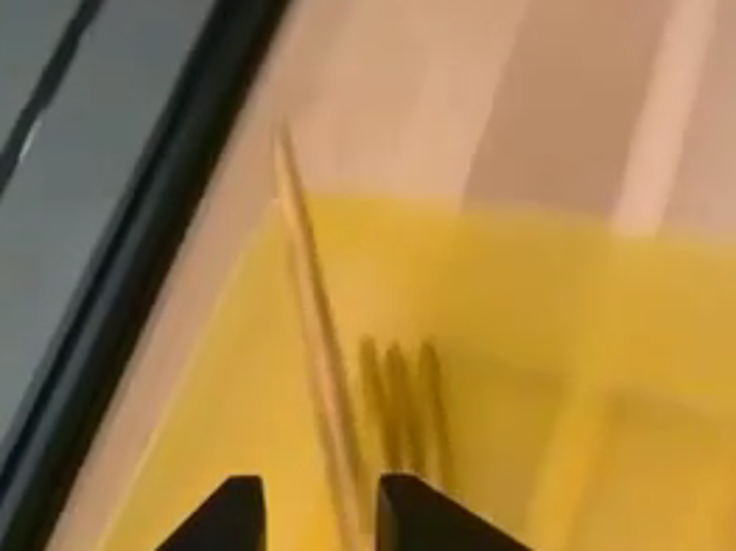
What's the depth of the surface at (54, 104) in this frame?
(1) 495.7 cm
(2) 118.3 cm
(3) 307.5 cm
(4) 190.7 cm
(4) 190.7 cm
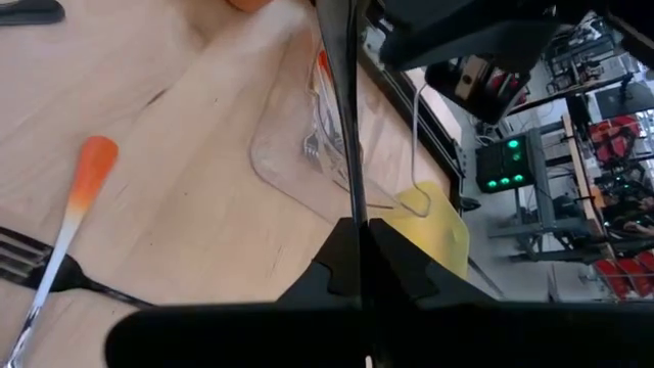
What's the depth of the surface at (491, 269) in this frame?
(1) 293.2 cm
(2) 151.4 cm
(1) 293.2 cm
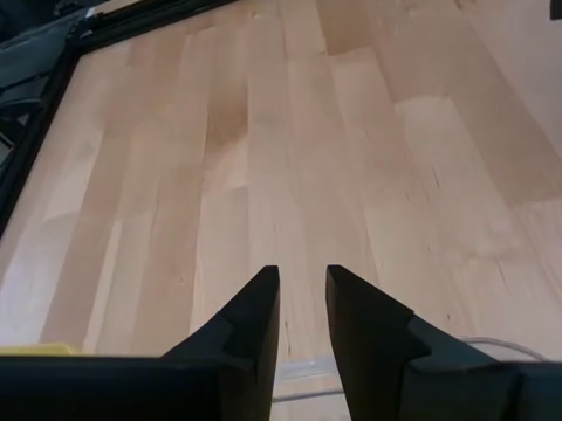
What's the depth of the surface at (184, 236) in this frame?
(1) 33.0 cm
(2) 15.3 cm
(1) 33.0 cm
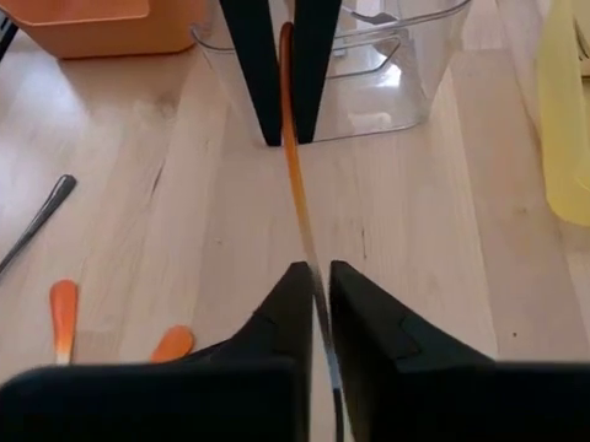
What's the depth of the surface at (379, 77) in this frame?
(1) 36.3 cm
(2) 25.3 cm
(2) 25.3 cm
